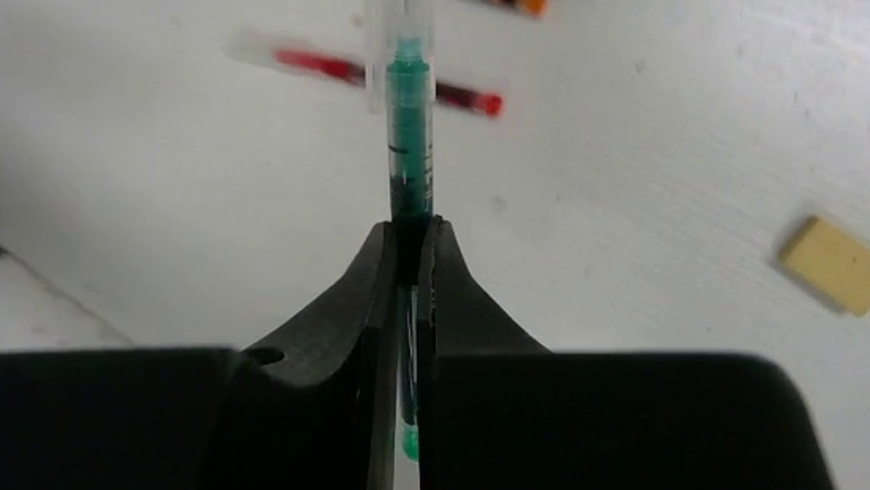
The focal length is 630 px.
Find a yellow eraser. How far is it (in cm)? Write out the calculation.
Location: (821, 254)
Opposite edges: (821, 290), (855, 240)
Size in pixels = √((855 − 821)² + (290 − 240)²) = 60 px
Actual size ≈ 2.2 cm
Distance = focal length × actual size / size in pixels = 630 × 2.2 / 60 = 23.1 cm
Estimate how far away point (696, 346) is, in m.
0.25
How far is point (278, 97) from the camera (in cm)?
31.1
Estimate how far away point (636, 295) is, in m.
0.26
